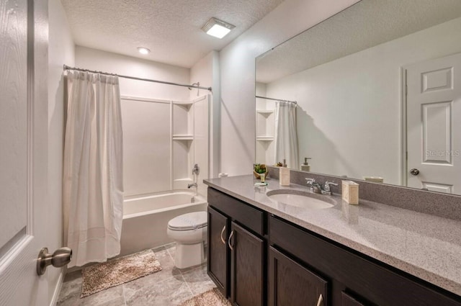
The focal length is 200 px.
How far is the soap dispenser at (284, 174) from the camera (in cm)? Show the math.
Edge pixels: (284, 159), (284, 186)
True size ≈ 21.2 cm
Size in pixels = 186 - 159 = 27 px
Distance = focal length × true size / size in pixels = 200 × 21.2 / 27 = 157.0 cm
